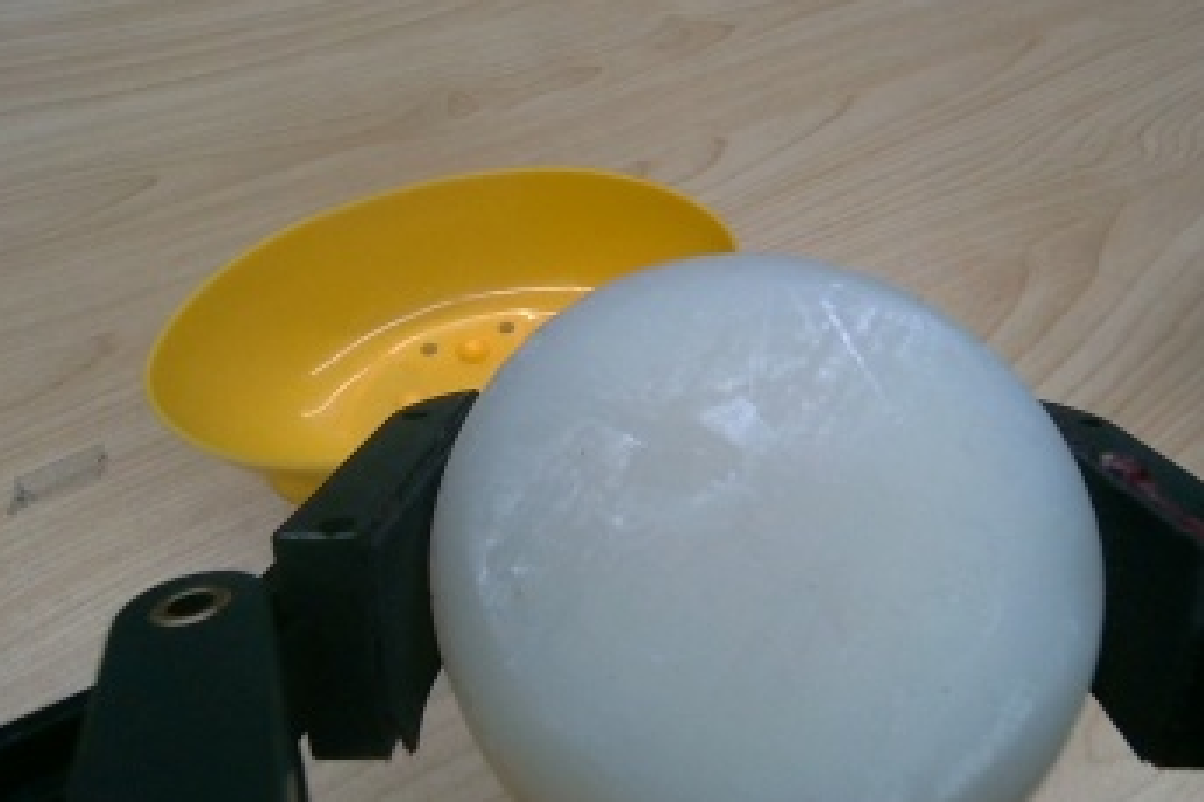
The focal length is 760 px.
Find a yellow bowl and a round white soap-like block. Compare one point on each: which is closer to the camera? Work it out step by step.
Yellow bowl: at (369, 316), depth ≈ 18.4 cm
Round white soap-like block: at (771, 558), depth ≈ 6.6 cm
Comparison: 6.6 < 18.4
Closer: round white soap-like block
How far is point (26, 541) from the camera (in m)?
0.18
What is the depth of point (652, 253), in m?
0.19
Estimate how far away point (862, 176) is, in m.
0.28
